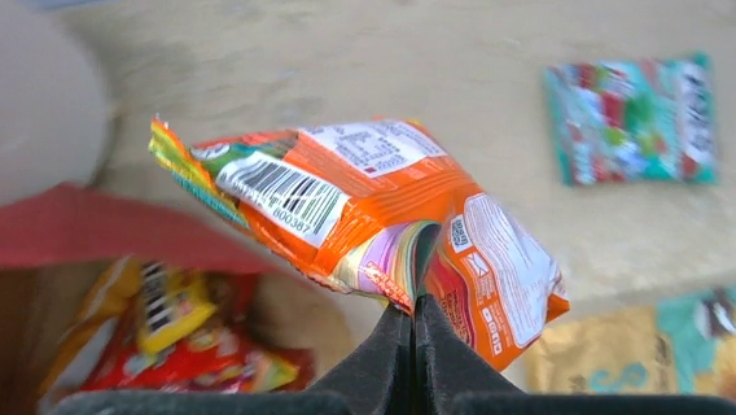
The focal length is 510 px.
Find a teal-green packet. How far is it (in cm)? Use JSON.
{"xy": [630, 119], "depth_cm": 48.7}
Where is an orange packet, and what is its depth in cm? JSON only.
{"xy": [371, 213], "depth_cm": 13.7}
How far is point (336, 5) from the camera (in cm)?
59.1
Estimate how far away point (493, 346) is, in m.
0.161
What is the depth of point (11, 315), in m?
0.430
